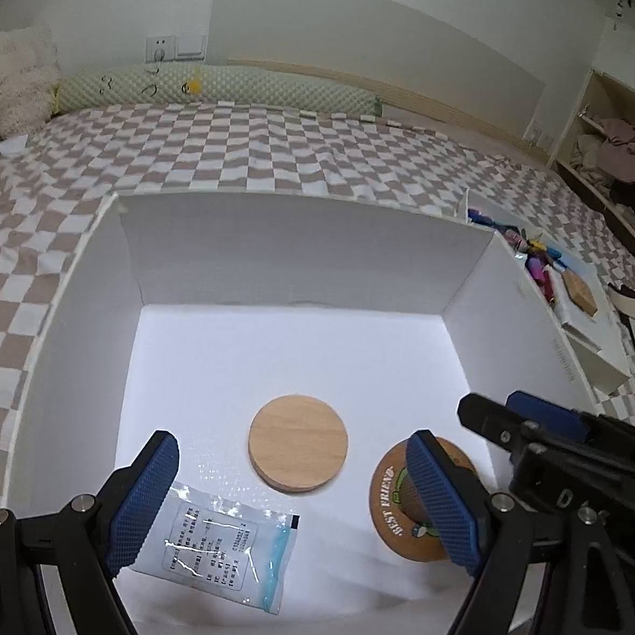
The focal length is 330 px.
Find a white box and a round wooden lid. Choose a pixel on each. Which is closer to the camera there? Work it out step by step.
White box: pixel (199, 309), depth ≈ 27.9 cm
Round wooden lid: pixel (297, 439), depth ≈ 21.1 cm
Depths: 21.1 < 27.9
Closer to the camera: round wooden lid
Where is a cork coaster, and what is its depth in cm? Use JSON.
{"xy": [398, 512], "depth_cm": 19.7}
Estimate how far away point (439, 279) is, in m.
0.28
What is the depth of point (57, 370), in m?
0.13
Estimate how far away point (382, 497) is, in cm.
20.3
